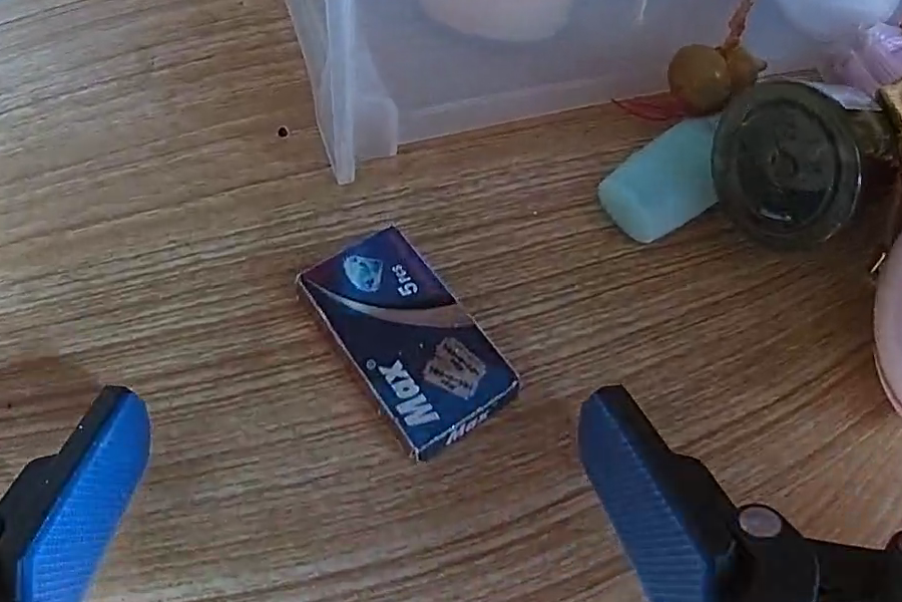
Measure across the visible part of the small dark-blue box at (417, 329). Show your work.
Real span ≈ 2.6 cm
Edges: (358, 371), (457, 302)
Apparent span = √((457 − 358)² + (371 − 302)²) = 121 px
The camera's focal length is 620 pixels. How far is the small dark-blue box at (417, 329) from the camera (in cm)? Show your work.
Distance from the camera = focal length × real span ÷ apparent span = 620 × 2.6 ÷ 121 = 13.3 cm
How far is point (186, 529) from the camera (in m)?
0.111
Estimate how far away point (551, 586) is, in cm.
10.3
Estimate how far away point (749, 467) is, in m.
0.114
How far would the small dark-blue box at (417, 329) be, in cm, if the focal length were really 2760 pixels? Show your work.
Distance from the camera = focal length × real span ÷ apparent span = 2760 × 2.6 ÷ 121 = 59.3 cm
